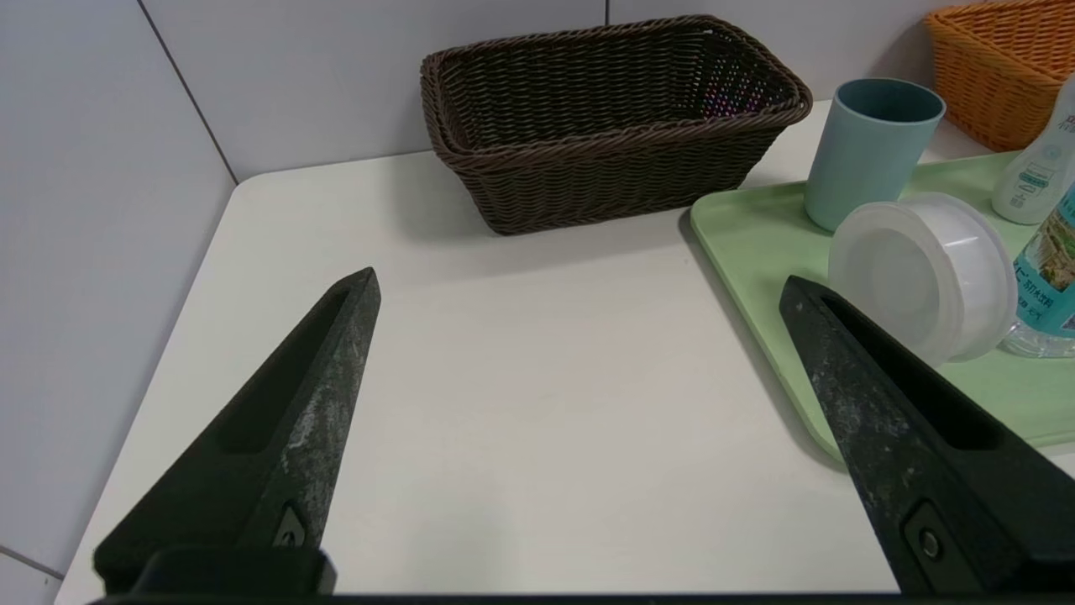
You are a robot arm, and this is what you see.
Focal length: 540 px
- 46mm of clearance, enough for the cup? Write 1 for yes and 0 for no.
- 0
- From where this photo was taken, how far away is the cup? Tell me briefly.
- The camera is 381mm from the cup.
